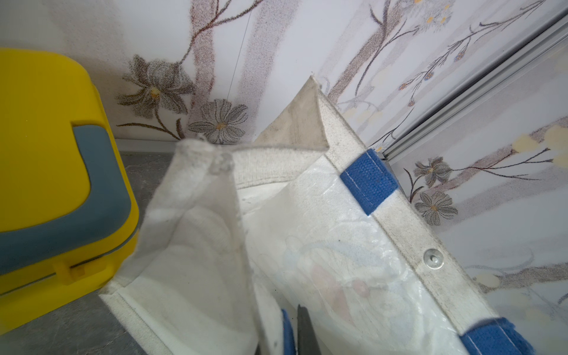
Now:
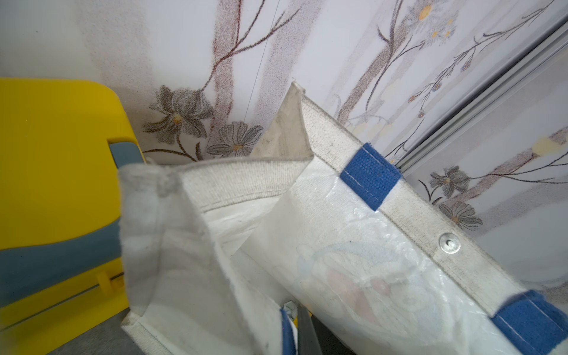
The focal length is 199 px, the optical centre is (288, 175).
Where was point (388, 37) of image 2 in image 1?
[381, 19]
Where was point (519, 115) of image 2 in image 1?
[505, 111]
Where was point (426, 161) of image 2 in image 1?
[412, 150]
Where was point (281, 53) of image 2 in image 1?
[266, 29]
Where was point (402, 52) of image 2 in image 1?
[395, 36]
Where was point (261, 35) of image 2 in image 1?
[244, 6]
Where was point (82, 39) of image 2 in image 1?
out of view
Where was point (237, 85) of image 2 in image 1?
[219, 60]
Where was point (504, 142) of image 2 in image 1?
[487, 136]
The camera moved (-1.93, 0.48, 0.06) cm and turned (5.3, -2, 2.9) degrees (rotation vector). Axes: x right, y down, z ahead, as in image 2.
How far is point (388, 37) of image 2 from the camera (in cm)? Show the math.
In image 1: (381, 19)
Lens distortion: small, but non-square pixels can throw off triangulation
Depth ≈ 33.7 cm
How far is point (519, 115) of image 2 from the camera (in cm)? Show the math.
In image 1: (505, 111)
Lens distortion: small
Corrected for the turn = (505, 111) rotated by (-5.3, 2, -2.9) degrees = (511, 118)
Disparity in x = 511 - 519 = -8 px, too small to triangulate
Depth ≈ 46.3 cm
